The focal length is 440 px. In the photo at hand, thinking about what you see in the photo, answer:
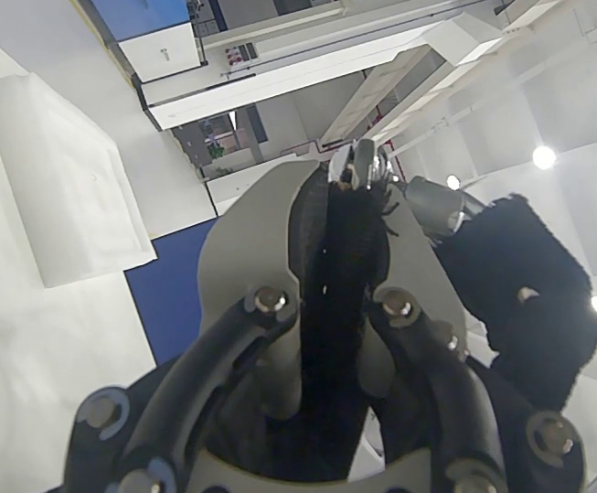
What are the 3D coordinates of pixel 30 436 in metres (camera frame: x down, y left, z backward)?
(0.128, 0.180, -0.304)

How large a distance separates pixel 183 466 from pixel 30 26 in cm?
335.7

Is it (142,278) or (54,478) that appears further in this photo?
(142,278)

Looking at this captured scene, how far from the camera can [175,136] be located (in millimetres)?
7035

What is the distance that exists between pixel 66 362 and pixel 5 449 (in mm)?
124

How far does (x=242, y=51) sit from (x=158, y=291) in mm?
4586

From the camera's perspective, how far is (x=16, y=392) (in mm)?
306

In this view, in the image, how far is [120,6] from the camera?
156.50 inches

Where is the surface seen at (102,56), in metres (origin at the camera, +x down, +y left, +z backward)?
(-1.919, 1.991, -4.254)

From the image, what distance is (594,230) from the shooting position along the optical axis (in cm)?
461.4

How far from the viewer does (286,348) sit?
9.7 centimetres

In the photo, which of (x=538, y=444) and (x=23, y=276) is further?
(x=23, y=276)

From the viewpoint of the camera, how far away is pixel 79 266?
0.409m

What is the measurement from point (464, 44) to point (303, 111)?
3.165m

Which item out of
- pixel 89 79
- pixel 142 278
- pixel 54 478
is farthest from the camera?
pixel 89 79

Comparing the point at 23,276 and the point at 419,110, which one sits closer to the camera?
the point at 23,276

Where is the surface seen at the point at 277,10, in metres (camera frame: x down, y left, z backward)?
(-3.544, 0.324, -6.232)

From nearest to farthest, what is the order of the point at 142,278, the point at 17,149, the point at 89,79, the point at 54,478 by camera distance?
1. the point at 54,478
2. the point at 17,149
3. the point at 142,278
4. the point at 89,79

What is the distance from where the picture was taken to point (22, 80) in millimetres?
397

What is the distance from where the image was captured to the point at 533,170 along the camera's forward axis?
203.21 inches

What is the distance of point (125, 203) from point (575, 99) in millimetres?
5074

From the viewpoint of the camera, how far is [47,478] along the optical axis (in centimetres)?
30.6

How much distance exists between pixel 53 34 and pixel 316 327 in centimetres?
370.2
